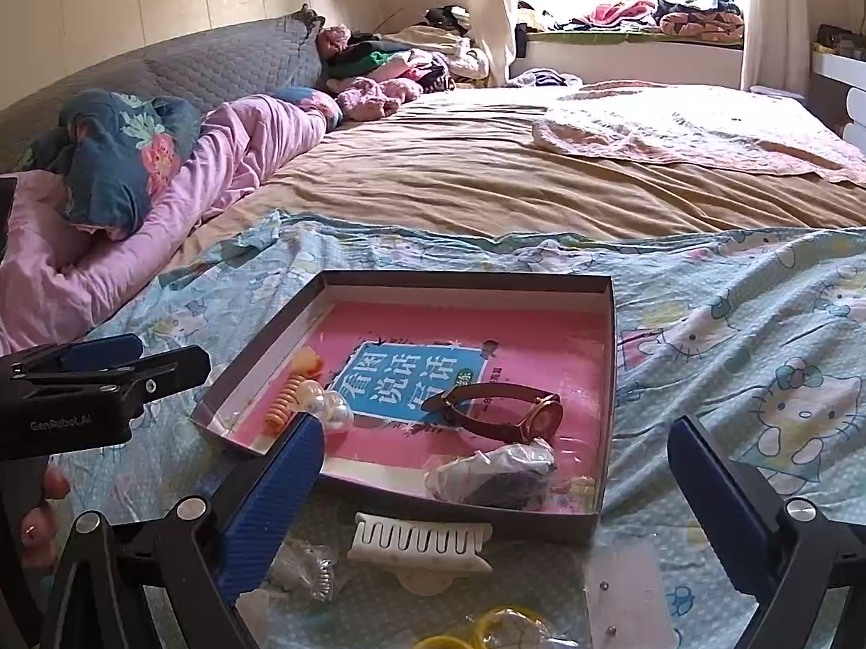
- The watch or the small plastic bag near [304, 567], which one's closer?
= small plastic bag
- How long is the watch, as best you can tell in centimeters? Number only.
= 9.2
- What's the depth of the box in this frame in centimeters? Number only.
= 38.4
